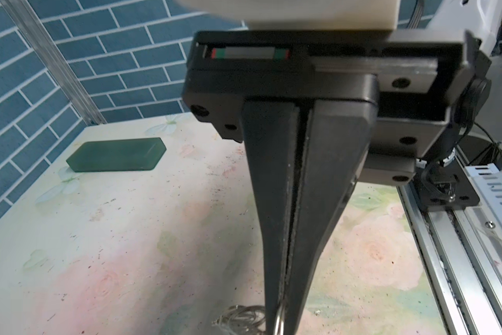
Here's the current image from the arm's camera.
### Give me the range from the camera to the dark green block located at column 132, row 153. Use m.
0.510 m

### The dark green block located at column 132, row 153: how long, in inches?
8.1 in

